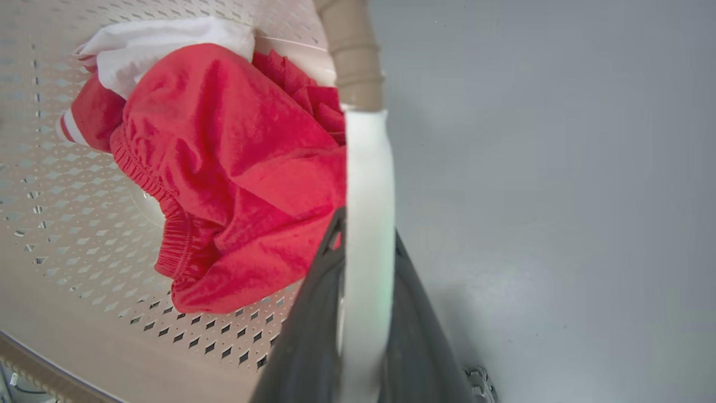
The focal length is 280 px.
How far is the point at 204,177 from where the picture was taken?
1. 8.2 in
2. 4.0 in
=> 1
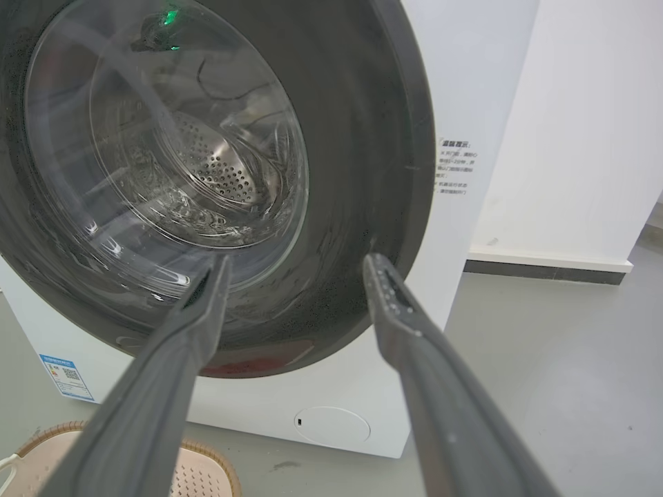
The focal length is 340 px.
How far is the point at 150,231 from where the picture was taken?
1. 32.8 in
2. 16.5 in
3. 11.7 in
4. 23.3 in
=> 2
